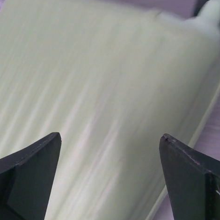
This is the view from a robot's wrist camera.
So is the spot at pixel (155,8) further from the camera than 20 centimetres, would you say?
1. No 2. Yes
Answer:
2.
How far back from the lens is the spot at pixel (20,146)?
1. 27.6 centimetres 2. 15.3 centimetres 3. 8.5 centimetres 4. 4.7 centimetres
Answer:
1.
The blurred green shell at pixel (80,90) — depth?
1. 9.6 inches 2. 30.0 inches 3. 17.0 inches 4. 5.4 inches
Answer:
1.
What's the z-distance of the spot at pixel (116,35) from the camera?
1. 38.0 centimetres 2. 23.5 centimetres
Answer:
2.
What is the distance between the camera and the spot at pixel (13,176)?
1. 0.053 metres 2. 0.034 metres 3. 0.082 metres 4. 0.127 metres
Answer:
3.
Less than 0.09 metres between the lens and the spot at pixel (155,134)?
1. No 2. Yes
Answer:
1.
